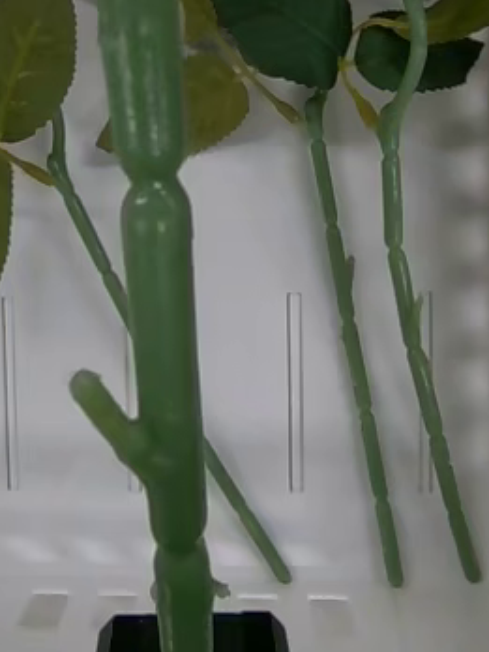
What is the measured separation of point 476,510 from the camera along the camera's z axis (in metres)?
0.275

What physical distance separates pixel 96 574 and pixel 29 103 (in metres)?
0.172

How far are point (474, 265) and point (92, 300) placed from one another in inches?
5.40

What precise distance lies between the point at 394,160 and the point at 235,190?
0.057 m

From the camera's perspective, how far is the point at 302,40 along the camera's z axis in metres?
0.213

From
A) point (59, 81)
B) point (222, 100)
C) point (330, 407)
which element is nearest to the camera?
point (59, 81)

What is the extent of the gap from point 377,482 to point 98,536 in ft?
0.343

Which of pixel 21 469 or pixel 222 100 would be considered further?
pixel 21 469

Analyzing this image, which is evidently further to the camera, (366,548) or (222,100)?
(366,548)

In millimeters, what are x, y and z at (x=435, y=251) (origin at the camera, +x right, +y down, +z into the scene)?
(67, -27, 266)

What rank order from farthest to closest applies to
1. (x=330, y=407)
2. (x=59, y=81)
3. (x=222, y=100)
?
(x=330, y=407) → (x=222, y=100) → (x=59, y=81)

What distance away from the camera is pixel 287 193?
0.263 meters

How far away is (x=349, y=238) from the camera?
265 millimetres

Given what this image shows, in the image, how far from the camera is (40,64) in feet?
0.713

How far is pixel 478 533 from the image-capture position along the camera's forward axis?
27.5 cm

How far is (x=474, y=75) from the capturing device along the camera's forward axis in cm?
25.7

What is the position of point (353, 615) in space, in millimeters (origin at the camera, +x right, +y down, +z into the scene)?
(37, 100, 268)

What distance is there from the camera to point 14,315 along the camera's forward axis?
0.268 m

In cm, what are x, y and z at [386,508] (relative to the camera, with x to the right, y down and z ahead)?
(5.0, 6.5, 27.5)

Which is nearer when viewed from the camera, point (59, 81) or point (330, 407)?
point (59, 81)

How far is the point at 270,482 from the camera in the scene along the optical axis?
276mm

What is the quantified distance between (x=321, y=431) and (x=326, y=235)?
0.071 meters
